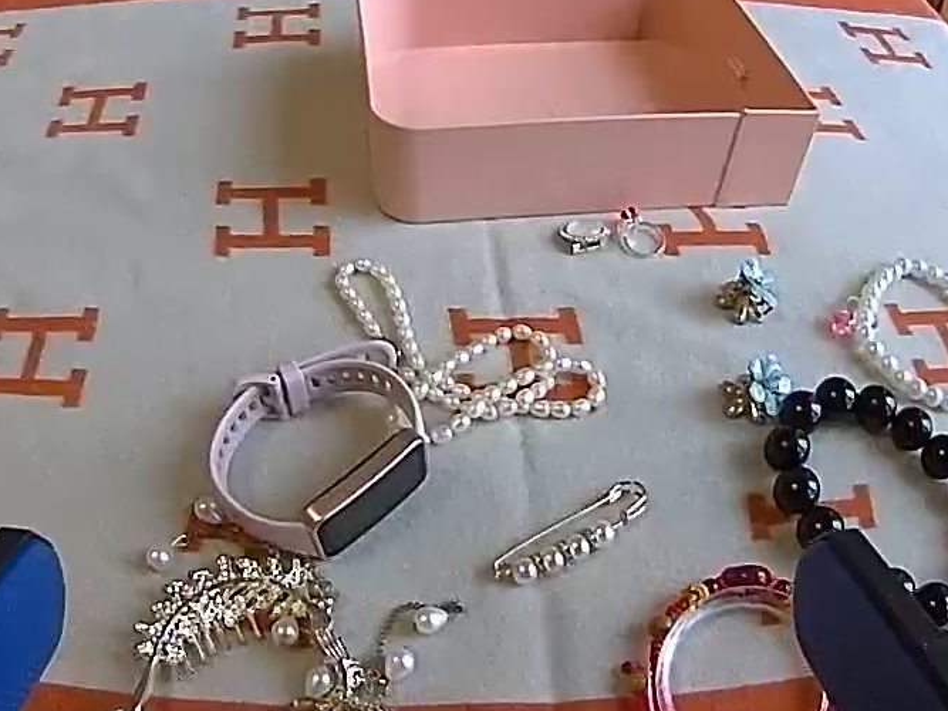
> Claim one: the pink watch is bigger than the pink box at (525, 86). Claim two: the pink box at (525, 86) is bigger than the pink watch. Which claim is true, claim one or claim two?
claim two
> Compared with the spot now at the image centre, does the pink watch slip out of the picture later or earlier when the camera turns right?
earlier
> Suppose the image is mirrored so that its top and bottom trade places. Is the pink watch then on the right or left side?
left
